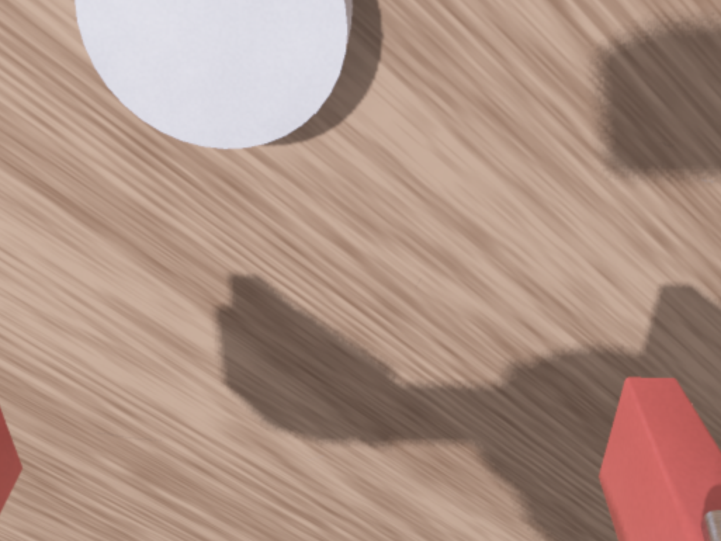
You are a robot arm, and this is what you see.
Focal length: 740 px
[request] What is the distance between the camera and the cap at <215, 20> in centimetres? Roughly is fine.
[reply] Maybe 14 cm.
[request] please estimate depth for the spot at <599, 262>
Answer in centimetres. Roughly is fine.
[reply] Roughly 19 cm from the viewpoint.
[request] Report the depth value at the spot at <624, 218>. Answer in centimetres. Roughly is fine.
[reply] 18 cm from the camera.
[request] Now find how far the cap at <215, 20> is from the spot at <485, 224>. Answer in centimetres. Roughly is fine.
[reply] Approximately 8 cm.
